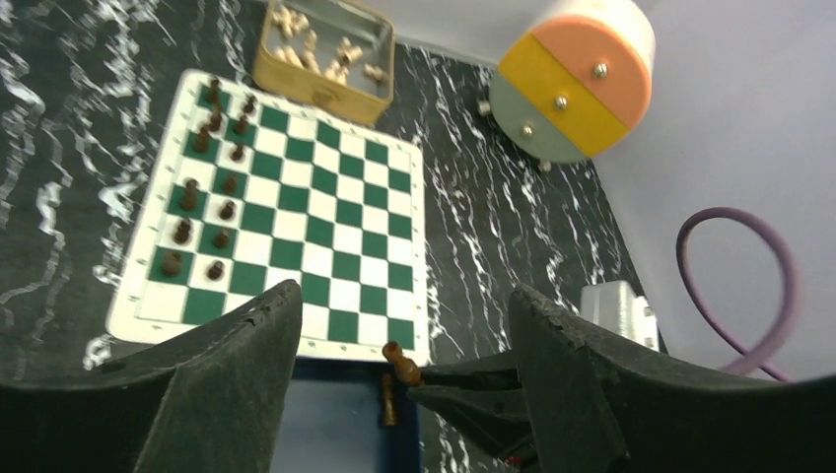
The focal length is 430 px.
Question: Along the gripper's pointing direction, would the small brown pawn located at (216, 270) lie beyond a 5 inches advance?
Options: Yes | No
Answer: Yes

Question: Left or right: which way must the jaws travel to line up with the dark-brown pawn located at (228, 211)?
Options: right | left
Answer: left

Question: Need to know: does aligning with the board located at (323, 227) require a leftward move of the jaws?
Options: Yes | No
Answer: Yes

Question: Which way is the small brown pawn located at (216, 270) from the fingertips, left or right, and how far?
Options: 7.8 inches to the left | 7.8 inches to the right
Answer: 7.8 inches to the left

Question: Relative to my fingertips, how far to the side is the blue tray located at (335, 439)?
Options: 2.9 inches to the right | 2.9 inches to the left
Answer: 2.9 inches to the left

